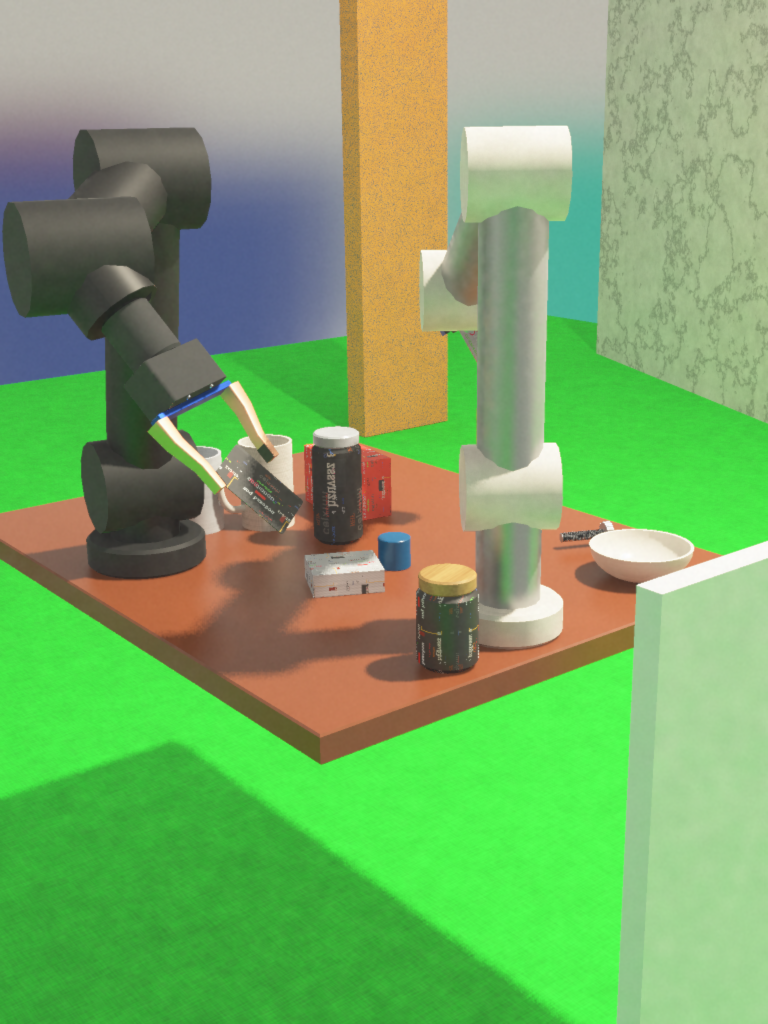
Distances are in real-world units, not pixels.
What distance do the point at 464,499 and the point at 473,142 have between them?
1.116 feet

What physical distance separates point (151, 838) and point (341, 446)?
2.982 feet

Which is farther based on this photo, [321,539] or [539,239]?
[321,539]

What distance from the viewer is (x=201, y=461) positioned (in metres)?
1.209

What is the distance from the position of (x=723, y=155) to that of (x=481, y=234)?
13.473ft

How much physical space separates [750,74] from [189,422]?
2.438 m

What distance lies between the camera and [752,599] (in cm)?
83.3

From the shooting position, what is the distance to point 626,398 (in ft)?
17.435

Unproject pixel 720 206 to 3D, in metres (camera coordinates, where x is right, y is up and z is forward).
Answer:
(1.298, 1.178, 5.052)

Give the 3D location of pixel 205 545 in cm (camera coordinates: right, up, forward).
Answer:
(-21.5, -4.0, 158.1)

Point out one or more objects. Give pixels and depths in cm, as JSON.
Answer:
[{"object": "box", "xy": [344, 574], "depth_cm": 145.2}, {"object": "bowl", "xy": [640, 550], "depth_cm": 154.8}]

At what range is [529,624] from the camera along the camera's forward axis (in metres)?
1.301

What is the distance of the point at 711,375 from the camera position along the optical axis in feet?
17.187

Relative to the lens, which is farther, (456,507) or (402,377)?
(402,377)

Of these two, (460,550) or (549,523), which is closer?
(549,523)

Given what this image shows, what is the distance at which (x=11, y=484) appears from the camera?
4222 mm

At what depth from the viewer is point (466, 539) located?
5.387 feet

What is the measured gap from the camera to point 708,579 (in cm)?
79.9
